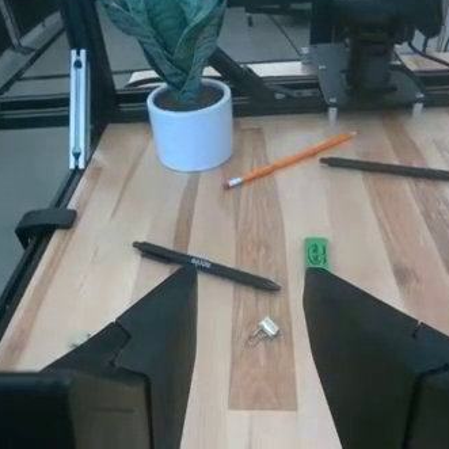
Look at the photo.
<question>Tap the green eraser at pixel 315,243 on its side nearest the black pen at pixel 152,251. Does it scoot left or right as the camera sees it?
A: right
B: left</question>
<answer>A</answer>
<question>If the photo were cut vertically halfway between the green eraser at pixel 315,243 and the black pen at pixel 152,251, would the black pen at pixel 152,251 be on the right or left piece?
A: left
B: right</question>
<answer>A</answer>
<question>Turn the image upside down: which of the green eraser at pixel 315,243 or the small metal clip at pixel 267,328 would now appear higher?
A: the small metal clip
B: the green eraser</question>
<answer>A</answer>
